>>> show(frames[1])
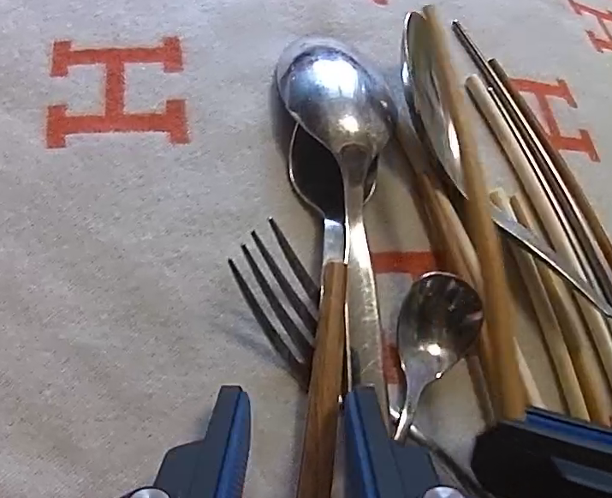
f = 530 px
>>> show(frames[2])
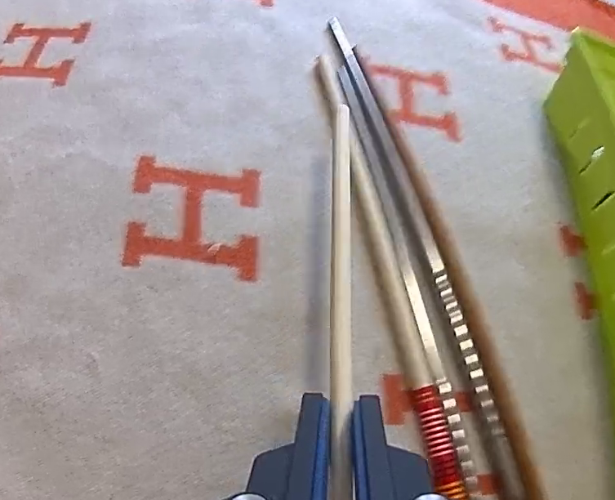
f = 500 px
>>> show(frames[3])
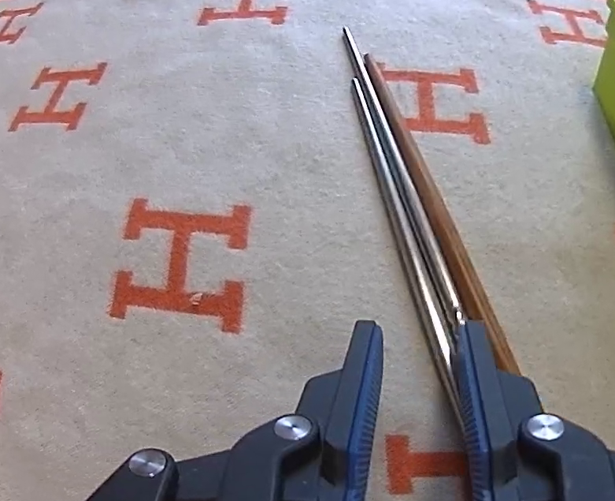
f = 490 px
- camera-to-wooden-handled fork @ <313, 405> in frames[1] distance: 13.3 cm.
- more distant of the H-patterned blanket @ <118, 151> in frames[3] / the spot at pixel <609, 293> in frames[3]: The H-patterned blanket @ <118, 151> in frames[3].
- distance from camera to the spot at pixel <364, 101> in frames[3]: 18.2 cm.
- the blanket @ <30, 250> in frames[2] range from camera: 15.5 cm.
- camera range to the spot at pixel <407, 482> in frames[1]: 8.6 cm.
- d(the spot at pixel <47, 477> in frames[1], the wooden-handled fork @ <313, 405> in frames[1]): 7.3 cm.
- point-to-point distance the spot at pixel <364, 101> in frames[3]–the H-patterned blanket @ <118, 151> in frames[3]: 10.1 cm.
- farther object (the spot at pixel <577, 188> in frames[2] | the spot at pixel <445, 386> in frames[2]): The spot at pixel <577, 188> in frames[2].
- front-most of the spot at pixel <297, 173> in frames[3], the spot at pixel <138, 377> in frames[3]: The spot at pixel <138, 377> in frames[3].
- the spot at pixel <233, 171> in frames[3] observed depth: 17.2 cm.
